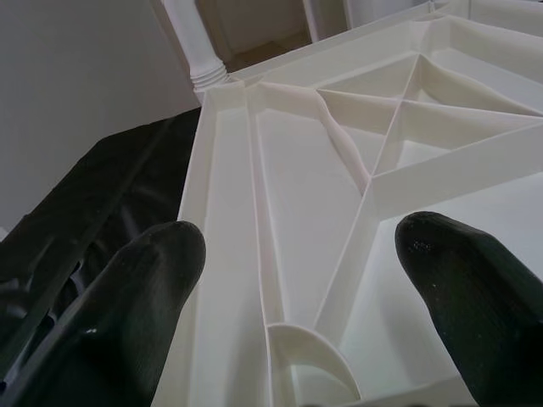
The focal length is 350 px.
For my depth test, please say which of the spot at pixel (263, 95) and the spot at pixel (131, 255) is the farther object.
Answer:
the spot at pixel (263, 95)
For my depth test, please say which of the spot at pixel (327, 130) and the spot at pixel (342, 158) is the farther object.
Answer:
the spot at pixel (327, 130)
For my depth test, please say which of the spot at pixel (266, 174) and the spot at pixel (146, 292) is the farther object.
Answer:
the spot at pixel (266, 174)
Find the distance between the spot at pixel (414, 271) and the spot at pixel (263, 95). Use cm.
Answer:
roughly 26.3 cm
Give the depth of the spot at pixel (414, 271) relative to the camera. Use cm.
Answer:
roughly 9.6 cm
